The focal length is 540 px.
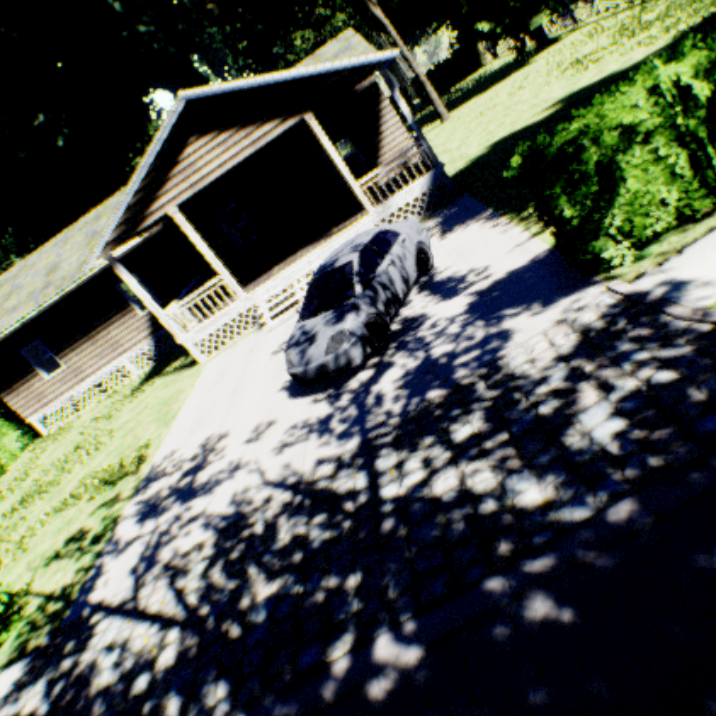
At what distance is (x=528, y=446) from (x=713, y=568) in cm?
224

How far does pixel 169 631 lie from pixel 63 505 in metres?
8.82

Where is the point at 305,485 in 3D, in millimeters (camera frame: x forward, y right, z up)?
(8174, -730, -1822)

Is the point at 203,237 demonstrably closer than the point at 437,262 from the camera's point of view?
No

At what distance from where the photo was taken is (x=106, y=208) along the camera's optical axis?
25646 mm

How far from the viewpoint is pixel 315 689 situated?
16.8 ft

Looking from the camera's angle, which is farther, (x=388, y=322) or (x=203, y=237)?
(x=203, y=237)

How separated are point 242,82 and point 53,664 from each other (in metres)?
13.4

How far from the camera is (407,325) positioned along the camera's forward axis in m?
10.7

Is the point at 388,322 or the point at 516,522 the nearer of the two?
the point at 516,522

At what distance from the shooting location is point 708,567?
146 inches

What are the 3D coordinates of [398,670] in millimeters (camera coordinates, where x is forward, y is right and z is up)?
(4732, 363, -2589)

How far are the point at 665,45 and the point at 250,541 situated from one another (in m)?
19.3

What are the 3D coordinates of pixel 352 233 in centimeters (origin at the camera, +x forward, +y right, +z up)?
(1719, -12, 399)

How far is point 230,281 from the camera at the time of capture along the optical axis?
17.7 m

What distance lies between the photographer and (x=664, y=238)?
7383mm

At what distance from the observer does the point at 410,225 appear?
12.4 meters

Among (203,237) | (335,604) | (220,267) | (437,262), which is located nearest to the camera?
(335,604)

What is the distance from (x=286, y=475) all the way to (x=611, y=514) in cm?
539

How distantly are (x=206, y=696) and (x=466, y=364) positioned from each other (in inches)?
197

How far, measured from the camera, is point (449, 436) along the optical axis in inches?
268

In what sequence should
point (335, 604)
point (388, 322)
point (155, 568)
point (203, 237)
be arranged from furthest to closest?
point (203, 237) → point (388, 322) → point (155, 568) → point (335, 604)

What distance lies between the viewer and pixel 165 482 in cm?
1186
